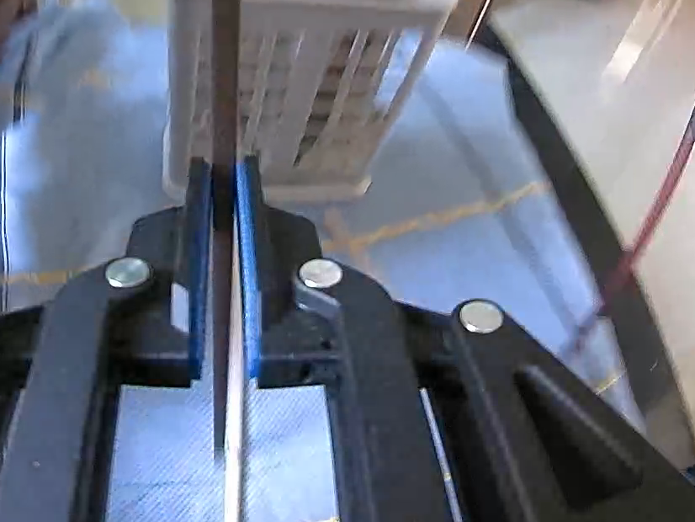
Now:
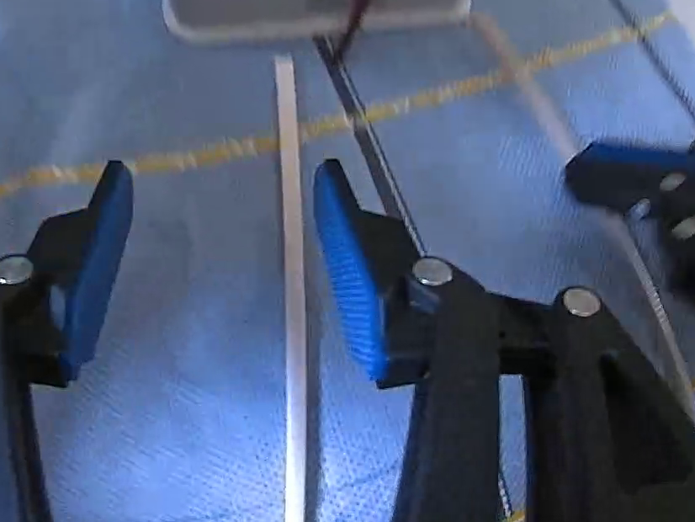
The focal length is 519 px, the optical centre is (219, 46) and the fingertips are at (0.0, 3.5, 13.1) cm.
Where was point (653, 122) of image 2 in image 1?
[495, 266]
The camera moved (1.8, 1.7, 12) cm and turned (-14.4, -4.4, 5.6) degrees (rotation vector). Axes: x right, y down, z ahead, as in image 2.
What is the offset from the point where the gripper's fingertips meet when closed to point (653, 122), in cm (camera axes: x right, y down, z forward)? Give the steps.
In image 1: (495, 266)
Lens distortion: too large to triangulate
Depth by eye: about 17.4 cm
Right of the camera: about 20.0 cm
Down from the camera: about 3.5 cm
From the fingertips = (right, down, depth) - fingertips = (20.0, 3.5, 17.4) - (0.0, 3.5, 13.1) = (20.0, 0.0, 4.3) cm
Between the fingers? no
